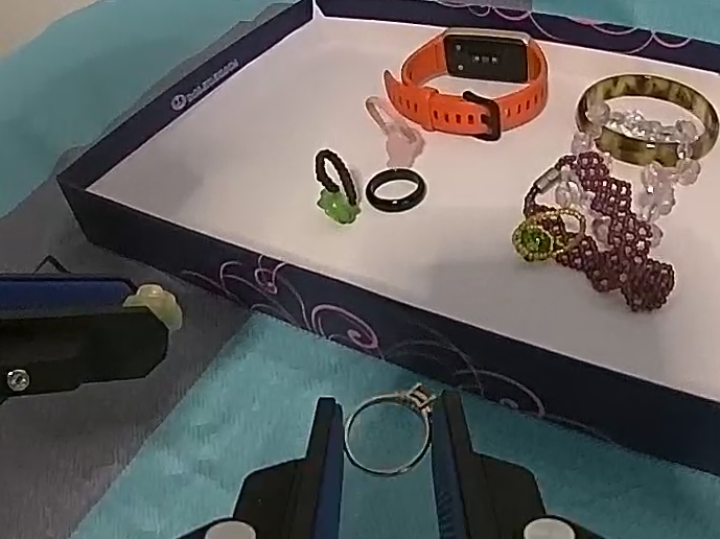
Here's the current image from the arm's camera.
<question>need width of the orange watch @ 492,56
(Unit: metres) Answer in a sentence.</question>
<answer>That'd be about 0.070 m.</answer>
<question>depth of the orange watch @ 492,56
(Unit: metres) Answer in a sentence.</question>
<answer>The depth is 0.284 m.</answer>
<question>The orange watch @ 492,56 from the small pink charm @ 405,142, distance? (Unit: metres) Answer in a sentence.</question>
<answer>The distance is about 0.071 m.</answer>
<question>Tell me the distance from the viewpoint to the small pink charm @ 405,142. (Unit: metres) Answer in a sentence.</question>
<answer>It's roughly 0.251 m from the lens.</answer>
